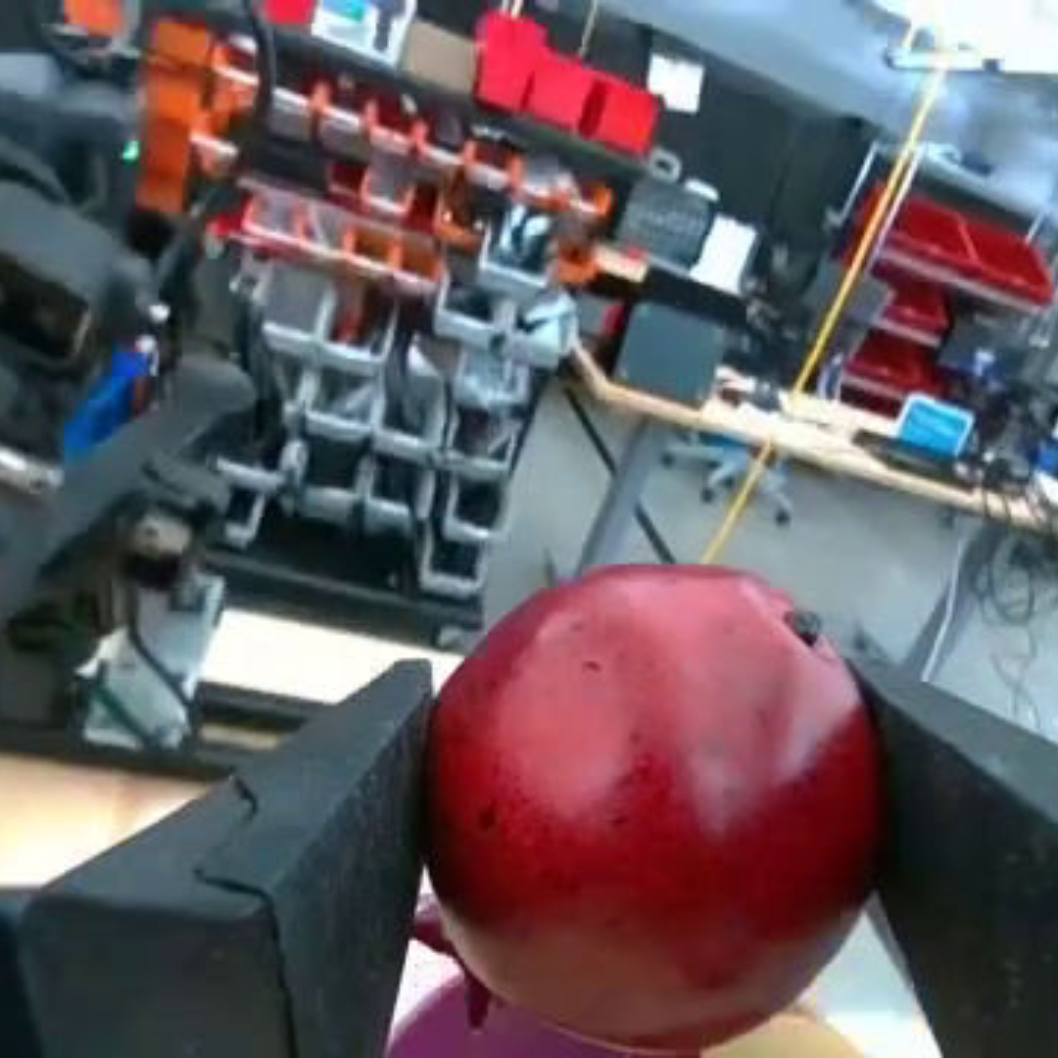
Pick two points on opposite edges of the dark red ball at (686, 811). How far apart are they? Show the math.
Physical span: about 4.3 cm
Opposite edges: (430, 811), (880, 811)
Span in pixels = 880 - 430 = 450 px
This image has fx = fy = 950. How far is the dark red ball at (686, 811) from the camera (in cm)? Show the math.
Distance = focal length * physical span / span in pixels = 950 * 4.3 / 450 = 9.1 cm
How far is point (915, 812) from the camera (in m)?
0.086
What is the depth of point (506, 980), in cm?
9.2
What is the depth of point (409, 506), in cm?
226.3
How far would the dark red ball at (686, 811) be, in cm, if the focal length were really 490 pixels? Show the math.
Distance = focal length * physical span / span in pixels = 490 * 4.3 / 450 = 4.7 cm
